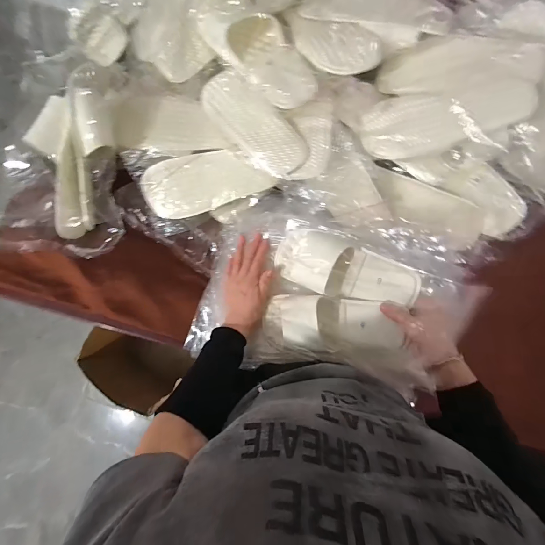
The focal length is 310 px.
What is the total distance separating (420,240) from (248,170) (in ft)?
1.010

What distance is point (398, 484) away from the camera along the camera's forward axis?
0.221m

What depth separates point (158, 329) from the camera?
0.580m

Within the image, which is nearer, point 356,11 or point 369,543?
point 369,543

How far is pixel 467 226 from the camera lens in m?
0.536

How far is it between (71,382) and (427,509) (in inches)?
60.25

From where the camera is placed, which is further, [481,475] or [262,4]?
[262,4]

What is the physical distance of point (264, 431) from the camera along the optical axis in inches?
9.77

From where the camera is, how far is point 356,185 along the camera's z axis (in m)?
0.523

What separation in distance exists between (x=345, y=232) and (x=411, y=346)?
0.205 m

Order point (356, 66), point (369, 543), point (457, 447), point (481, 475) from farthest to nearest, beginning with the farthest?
point (356, 66), point (457, 447), point (481, 475), point (369, 543)

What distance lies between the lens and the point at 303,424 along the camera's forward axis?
0.255 meters

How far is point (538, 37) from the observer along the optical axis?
19.03 inches

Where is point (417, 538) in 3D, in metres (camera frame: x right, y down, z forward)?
(0.088, 0.161, 0.189)

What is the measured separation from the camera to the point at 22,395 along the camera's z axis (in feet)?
4.310

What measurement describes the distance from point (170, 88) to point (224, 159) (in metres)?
0.180

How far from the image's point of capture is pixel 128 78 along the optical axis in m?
0.597

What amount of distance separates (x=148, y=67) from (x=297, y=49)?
301mm

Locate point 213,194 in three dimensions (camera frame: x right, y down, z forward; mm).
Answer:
(-107, -143, 568)

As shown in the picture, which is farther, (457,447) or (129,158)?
(129,158)

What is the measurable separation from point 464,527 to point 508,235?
19.40 inches

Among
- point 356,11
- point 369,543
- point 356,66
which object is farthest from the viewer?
point 356,11

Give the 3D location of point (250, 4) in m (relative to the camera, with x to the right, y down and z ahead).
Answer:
(-0.035, -0.434, 0.505)
